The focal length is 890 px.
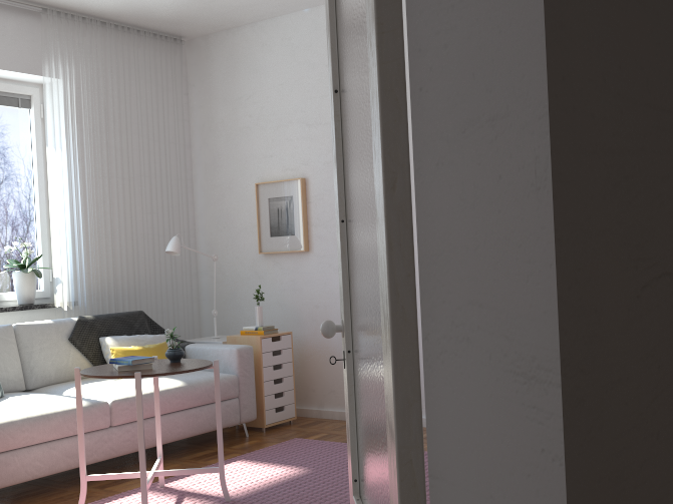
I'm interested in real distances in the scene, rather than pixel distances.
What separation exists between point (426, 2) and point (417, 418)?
0.29 metres

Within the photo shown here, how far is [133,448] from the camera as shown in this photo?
4.91 metres

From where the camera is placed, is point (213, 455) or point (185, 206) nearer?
point (213, 455)

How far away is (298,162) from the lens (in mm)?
6396

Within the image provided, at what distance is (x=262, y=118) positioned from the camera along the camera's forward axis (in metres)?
6.58

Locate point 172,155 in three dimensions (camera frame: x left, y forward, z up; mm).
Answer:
(1249, 6733, 730)

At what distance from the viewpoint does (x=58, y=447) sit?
14.7 ft

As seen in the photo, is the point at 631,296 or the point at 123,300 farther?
the point at 123,300

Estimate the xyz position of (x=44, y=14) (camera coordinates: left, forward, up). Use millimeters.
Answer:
(1919, 5829, 1562)

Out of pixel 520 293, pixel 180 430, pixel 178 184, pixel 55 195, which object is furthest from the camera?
pixel 178 184

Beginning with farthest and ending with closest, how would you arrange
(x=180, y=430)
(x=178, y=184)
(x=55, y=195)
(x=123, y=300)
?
(x=178, y=184), (x=123, y=300), (x=55, y=195), (x=180, y=430)

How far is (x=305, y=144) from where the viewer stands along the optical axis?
636 centimetres

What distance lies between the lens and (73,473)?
4.95 m

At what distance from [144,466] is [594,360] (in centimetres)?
348

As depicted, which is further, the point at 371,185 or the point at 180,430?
the point at 180,430

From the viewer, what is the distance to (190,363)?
13.9ft

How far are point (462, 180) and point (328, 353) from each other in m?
5.73

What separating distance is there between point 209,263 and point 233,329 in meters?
0.56

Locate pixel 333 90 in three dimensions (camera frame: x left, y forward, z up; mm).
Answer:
(4, 1022, 185)

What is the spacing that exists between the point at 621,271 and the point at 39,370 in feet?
16.6

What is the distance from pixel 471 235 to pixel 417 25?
6.0 inches

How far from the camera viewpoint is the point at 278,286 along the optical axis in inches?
257

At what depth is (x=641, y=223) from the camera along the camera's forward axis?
721 millimetres
